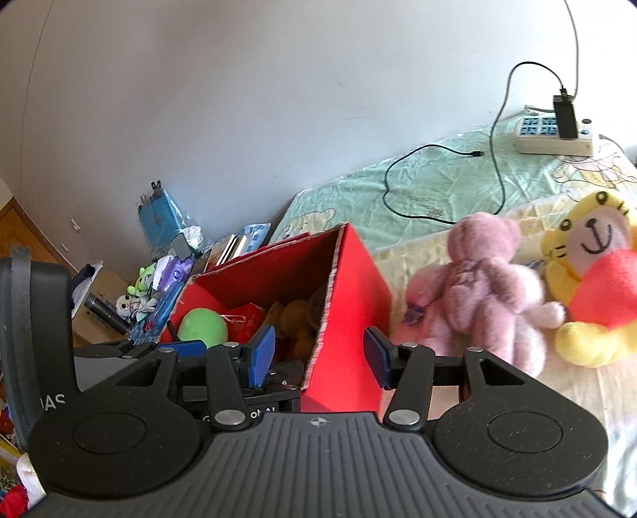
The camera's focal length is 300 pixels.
the surface at [102, 145] range from camera:
85.1 cm.
range offset the surface at [140, 112] behind the surface at [508, 225]:
50.3 cm.
d(the surface at [508, 225], the surface at [140, 112]):
97.8 cm.
additional distance the surface at [99, 310] beyond the surface at [192, 130]:
13.4 cm.
the surface at [468, 296] depth (from camera):
21.0 cm.
the surface at [214, 305] distance from lens:
48.2 cm.
